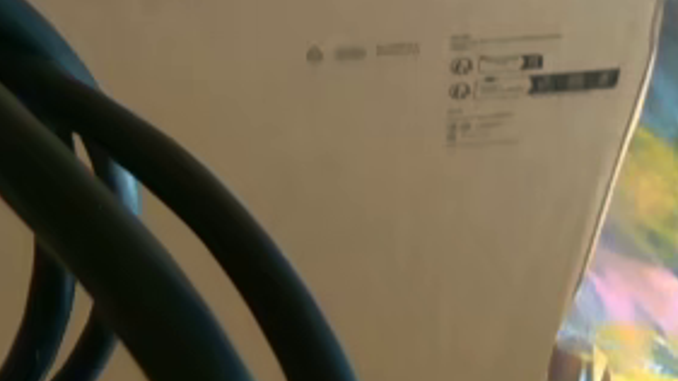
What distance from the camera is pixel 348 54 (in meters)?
0.534

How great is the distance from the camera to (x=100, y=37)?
512mm

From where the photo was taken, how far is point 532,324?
0.827 metres

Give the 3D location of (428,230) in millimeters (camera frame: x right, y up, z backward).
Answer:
(79, -35, -690)

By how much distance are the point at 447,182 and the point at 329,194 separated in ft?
0.319

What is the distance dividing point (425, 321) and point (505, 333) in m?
0.094

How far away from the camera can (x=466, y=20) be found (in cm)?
51.6

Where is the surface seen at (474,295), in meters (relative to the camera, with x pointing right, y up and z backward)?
(0.134, -0.104, -0.775)

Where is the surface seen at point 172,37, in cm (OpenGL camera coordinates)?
(-10.8, 10.0, -51.5)

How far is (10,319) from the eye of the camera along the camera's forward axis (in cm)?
77.4

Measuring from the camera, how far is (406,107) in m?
0.574

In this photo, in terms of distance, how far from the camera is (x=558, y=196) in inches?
26.02

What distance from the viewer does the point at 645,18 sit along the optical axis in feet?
1.708

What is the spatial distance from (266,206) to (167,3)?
21.1 centimetres

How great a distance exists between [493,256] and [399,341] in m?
0.175

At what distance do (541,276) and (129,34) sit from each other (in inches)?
17.67

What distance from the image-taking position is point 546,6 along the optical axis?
51.0cm

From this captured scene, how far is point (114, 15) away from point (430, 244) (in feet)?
1.130
